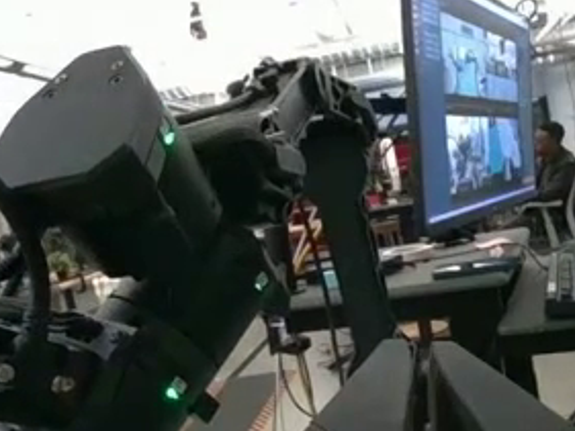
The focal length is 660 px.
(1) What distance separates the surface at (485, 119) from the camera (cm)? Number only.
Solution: 121.7
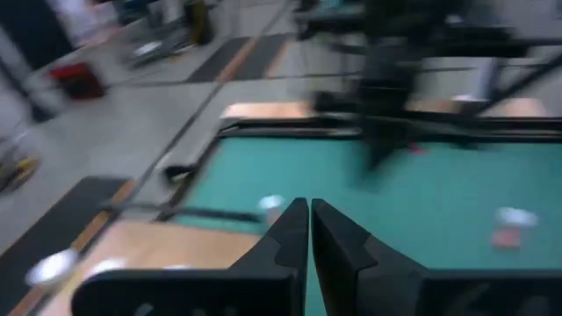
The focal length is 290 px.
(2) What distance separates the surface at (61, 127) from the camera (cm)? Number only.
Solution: 289.3
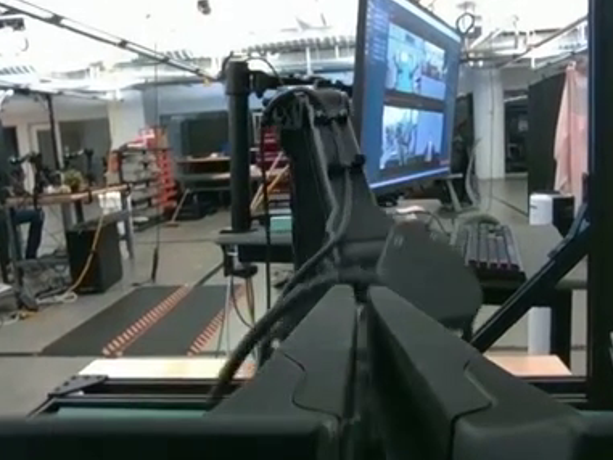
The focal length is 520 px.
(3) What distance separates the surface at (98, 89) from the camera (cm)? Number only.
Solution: 528.7
